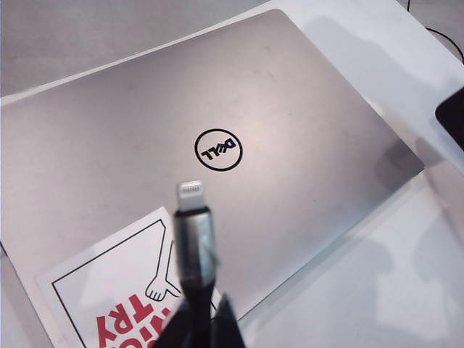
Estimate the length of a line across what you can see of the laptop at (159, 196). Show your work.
Actual size ≈ 32.6 cm
Opposite edges: (7, 251), (380, 118)
Apparent size = √((380 - 7)² + (251 - 118)²) = 396 px
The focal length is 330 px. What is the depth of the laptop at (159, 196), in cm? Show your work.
Distance = focal length · actual size / apparent size = 330 · 32.6 / 396 = 27.2 cm
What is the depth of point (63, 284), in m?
0.21
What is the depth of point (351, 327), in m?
0.25
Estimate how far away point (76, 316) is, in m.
0.20
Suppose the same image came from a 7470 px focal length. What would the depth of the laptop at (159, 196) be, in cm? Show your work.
Distance = focal length · actual size / apparent size = 7470 · 32.6 / 396 = 615.0 cm
